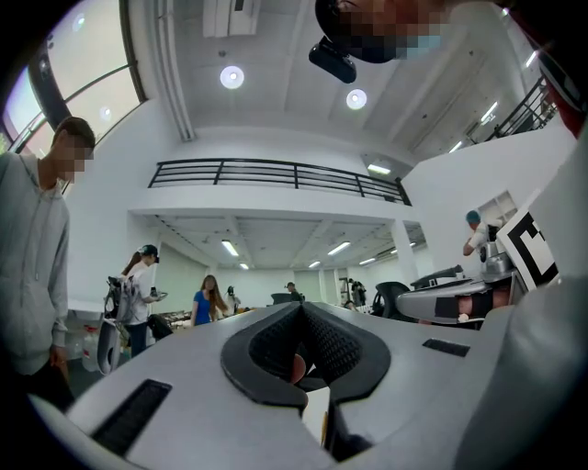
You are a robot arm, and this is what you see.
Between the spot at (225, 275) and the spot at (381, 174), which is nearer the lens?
The spot at (381, 174).
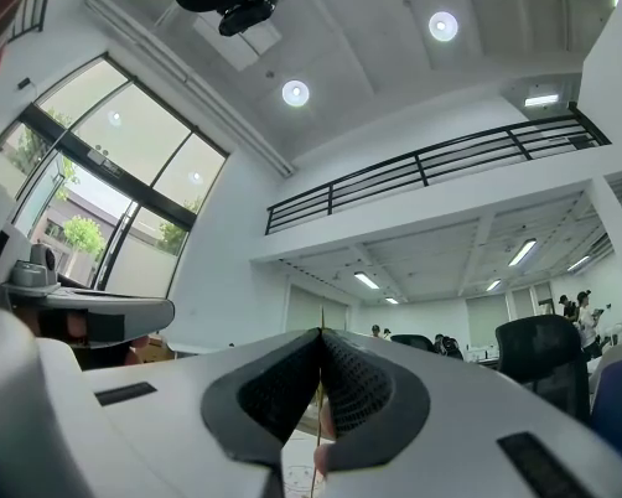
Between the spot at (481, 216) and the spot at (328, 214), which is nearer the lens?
The spot at (481, 216).
